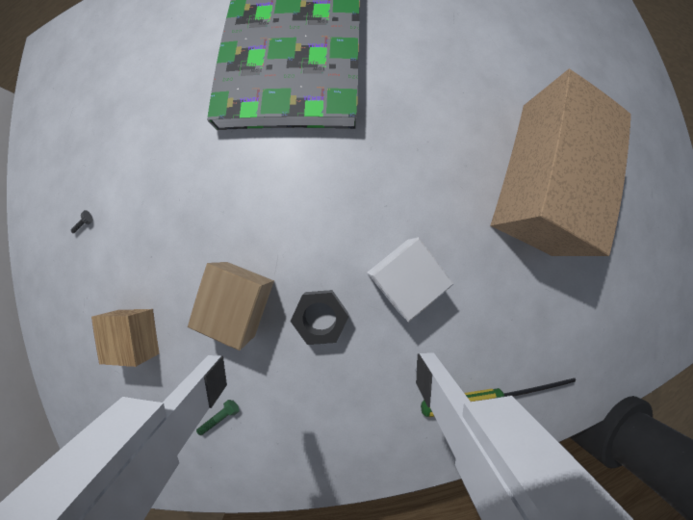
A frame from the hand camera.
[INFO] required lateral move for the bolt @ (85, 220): left
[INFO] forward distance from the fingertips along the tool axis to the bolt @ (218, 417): 0.11 metres
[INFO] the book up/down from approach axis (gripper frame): 0.20 metres up
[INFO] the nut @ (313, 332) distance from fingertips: 0.11 metres
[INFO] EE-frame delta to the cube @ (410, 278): 0.06 metres to the right, 0.03 metres up and 0.08 metres forward
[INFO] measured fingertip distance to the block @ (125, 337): 0.18 metres
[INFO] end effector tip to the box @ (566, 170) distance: 0.20 metres
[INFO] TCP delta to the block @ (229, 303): 0.07 metres to the left, 0.01 metres up and 0.08 metres forward
